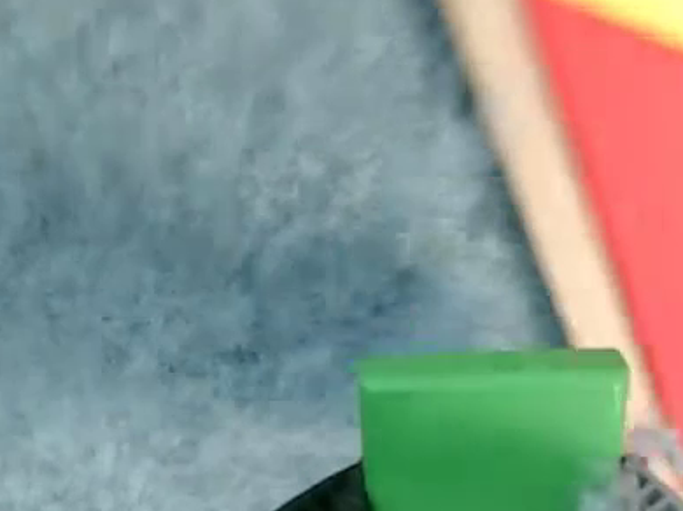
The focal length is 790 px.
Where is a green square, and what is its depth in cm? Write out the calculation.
Location: (485, 447)
Edge pixels: (365, 470), (617, 459)
Size in pixels = √((617 - 365)² + (470 - 459)²) = 252 px
Real size ≈ 3.7 cm
Distance = focal length · real size / size in pixels = 790 · 3.7 / 252 = 11.6 cm
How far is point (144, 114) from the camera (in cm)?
12.8
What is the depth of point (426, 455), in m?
0.115
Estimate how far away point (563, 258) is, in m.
0.128
